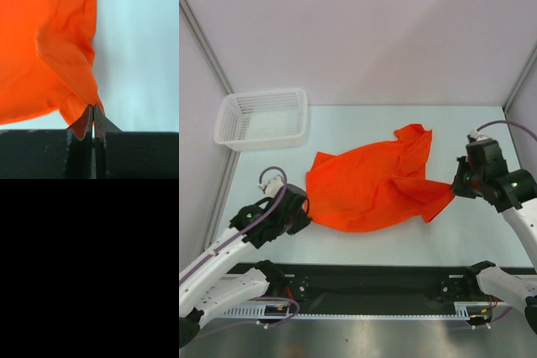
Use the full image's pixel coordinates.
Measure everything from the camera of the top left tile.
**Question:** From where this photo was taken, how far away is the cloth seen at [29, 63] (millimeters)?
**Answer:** Approximately 339 mm.

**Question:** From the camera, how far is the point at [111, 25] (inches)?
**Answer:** Approximately 14.6 in.

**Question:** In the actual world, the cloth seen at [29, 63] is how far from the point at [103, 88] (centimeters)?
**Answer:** Approximately 19.8 cm.

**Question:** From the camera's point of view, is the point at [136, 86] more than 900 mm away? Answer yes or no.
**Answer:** No.

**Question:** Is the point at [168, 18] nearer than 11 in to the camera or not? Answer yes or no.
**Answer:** No.

